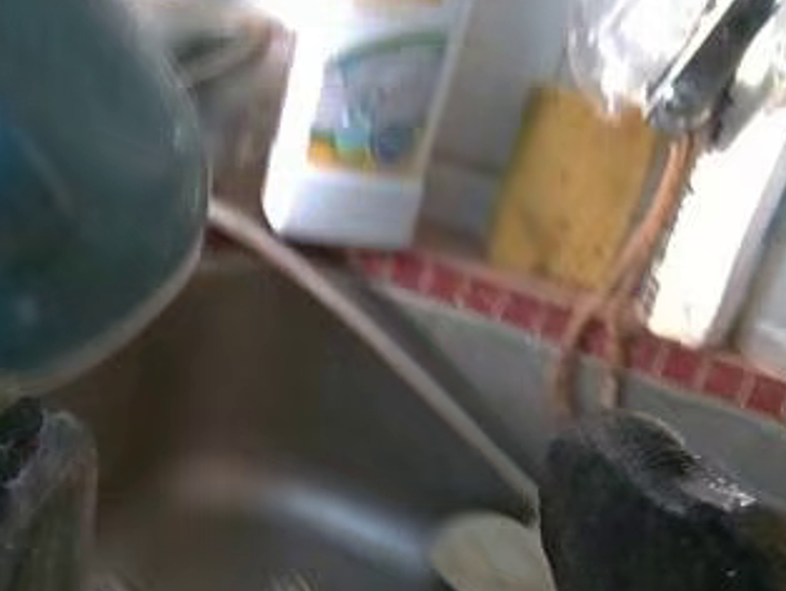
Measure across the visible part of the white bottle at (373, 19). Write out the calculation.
Real size ≈ 7.1 cm
Edge pixels: (311, 3), (458, 42)
Apparent size = √((458 − 311)² + (42 − 3)²) = 152 px
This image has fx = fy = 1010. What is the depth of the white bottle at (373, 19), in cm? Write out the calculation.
Depth = focal length × real size / apparent size = 1010 × 7.1 / 152 = 47.2 cm
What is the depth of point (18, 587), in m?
0.072
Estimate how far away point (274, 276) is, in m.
0.513
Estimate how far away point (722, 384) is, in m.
0.472
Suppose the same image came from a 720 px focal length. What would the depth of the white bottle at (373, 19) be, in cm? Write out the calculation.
Depth = focal length × real size / apparent size = 720 × 7.1 / 152 = 33.6 cm
